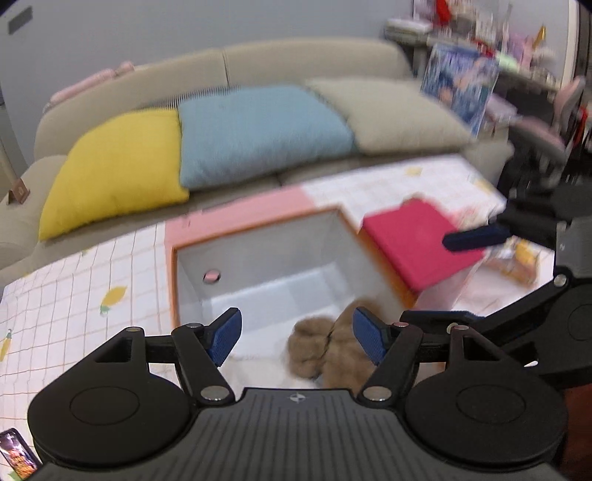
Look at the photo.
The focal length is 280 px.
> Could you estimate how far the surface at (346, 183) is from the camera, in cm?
57.6 centimeters.
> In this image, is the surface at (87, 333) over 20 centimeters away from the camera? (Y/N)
Y.
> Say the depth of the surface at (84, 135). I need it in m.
0.633 meters.
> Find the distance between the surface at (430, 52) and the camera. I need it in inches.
40.6 inches.
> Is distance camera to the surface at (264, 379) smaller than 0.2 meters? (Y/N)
N.
